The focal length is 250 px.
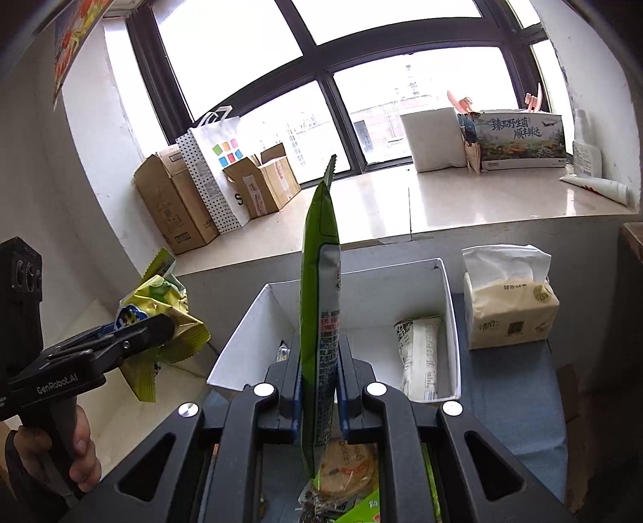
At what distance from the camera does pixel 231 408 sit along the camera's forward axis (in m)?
0.066

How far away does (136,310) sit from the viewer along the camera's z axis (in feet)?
0.461

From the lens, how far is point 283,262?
0.494 metres

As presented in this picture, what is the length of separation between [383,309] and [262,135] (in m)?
0.894

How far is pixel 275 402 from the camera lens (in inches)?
2.95

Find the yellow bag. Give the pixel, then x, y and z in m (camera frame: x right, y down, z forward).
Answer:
(169, 310), at (-0.103, 0.022, 0.150)

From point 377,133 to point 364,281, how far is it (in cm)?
69.2

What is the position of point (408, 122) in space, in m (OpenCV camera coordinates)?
(0.251, -0.428, 0.547)

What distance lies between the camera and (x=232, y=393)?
26.1 cm

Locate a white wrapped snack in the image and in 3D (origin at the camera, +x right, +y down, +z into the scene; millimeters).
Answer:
(420,356), at (124, 93, 267)

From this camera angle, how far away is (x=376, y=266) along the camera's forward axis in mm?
429

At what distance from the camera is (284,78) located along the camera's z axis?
69.7cm

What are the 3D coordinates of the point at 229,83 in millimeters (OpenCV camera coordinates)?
(-380, -851, 777)

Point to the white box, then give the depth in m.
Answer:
(362, 282), 0.364 m

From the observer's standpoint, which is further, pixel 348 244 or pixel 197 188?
pixel 197 188

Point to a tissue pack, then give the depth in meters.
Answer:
[508, 310], 0.239 meters

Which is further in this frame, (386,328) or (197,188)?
(197,188)

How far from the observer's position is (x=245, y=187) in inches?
30.62

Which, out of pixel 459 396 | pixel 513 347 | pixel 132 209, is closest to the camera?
pixel 459 396

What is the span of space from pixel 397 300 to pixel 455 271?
0.126 metres

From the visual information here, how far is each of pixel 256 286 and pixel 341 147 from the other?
635mm

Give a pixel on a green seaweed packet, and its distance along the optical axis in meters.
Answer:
(320, 290), 0.079 meters
